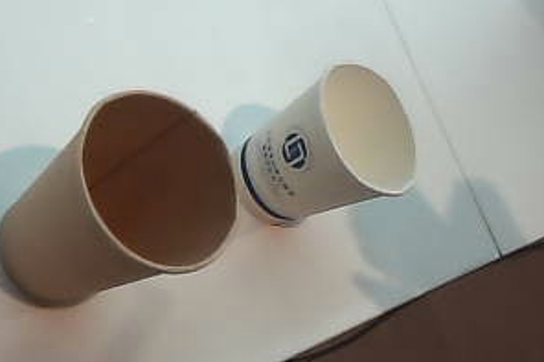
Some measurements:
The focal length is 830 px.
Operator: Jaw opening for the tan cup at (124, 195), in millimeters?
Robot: 66 millimeters.
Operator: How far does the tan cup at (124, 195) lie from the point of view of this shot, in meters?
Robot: 0.38 meters.
